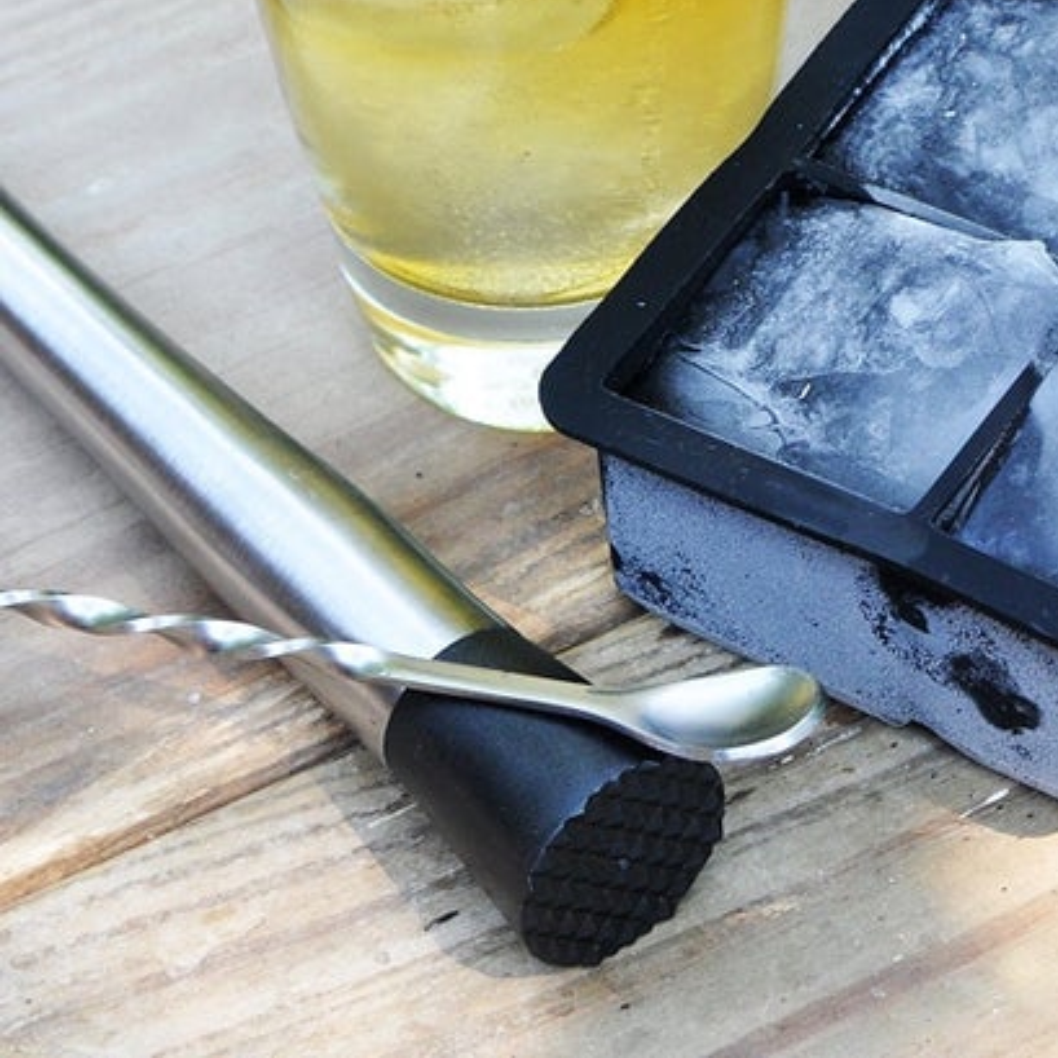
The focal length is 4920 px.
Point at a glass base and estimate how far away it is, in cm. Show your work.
Location: (464, 347)
Edge pixels: (342, 272), (539, 376)
Size in pixels = √((539 − 342)² + (376 − 272)²) = 223 px
Physical size ≈ 3.1 cm
Distance from the camera = focal length × physical size / size in pixels = 4920 × 3.1 / 223 = 68.4 cm
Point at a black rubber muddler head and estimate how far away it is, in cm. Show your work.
Location: (554, 808)
Edge pixels: (404, 694), (676, 904)
Size in pixels = √((676 − 404)² + (904 − 694)²) = 344 px
Physical size ≈ 4.3 cm
Distance from the camera = focal length × physical size / size in pixels = 4920 × 4.3 / 344 = 61.5 cm
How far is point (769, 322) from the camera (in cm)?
63.9
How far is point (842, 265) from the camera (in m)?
0.644
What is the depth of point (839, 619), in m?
0.628
